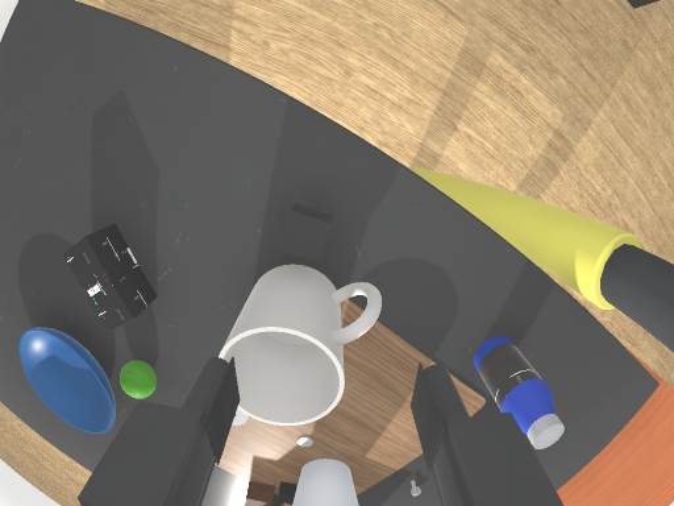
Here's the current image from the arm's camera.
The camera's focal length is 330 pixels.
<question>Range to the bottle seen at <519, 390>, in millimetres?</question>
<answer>about 240 mm</answer>
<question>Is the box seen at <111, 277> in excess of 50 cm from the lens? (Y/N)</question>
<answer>N</answer>
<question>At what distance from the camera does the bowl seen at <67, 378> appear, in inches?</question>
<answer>about 13.0 in</answer>
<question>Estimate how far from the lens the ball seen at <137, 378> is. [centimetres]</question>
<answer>about 28.7 cm</answer>
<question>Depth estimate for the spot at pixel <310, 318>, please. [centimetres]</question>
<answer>about 20.5 cm</answer>
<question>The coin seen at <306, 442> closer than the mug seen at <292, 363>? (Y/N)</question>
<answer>N</answer>
